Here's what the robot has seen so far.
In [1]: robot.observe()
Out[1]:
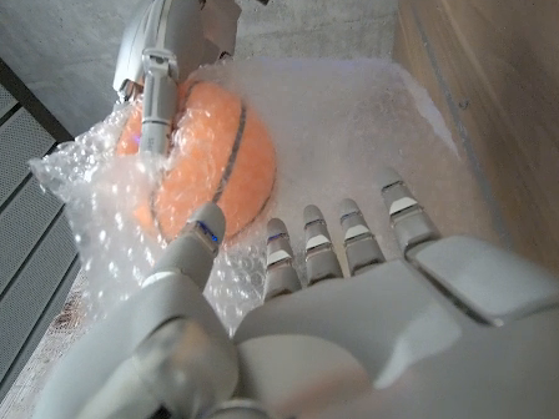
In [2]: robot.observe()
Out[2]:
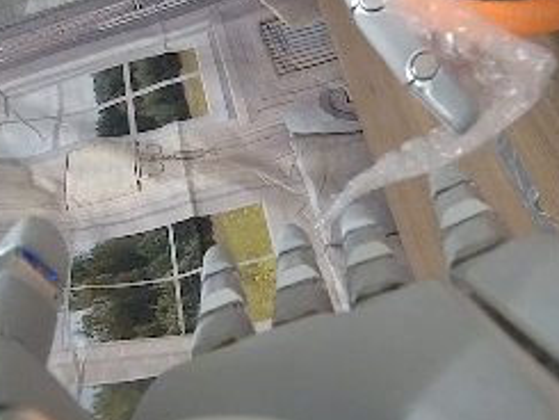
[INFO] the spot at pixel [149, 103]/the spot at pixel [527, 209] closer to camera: the spot at pixel [527, 209]
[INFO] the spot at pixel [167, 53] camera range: 85 centimeters
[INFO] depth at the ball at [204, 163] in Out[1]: 17 centimeters
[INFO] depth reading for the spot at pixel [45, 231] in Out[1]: 129 centimeters
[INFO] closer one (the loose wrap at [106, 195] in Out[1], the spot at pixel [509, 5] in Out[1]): the loose wrap at [106, 195] in Out[1]
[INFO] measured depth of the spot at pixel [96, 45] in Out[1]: 108 centimeters
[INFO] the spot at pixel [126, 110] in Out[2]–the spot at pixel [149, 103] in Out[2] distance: 4 centimeters
